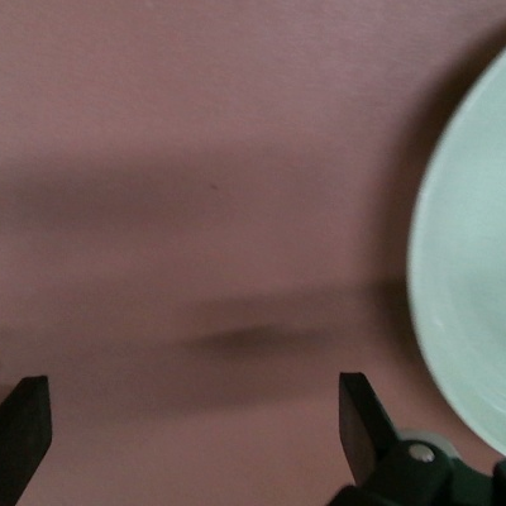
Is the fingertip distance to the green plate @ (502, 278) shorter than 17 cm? yes
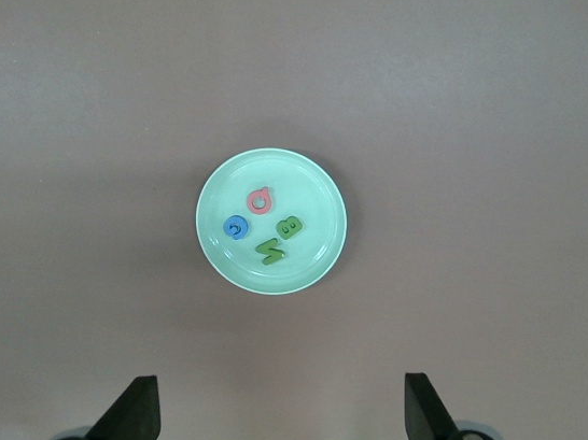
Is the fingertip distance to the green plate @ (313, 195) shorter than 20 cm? no
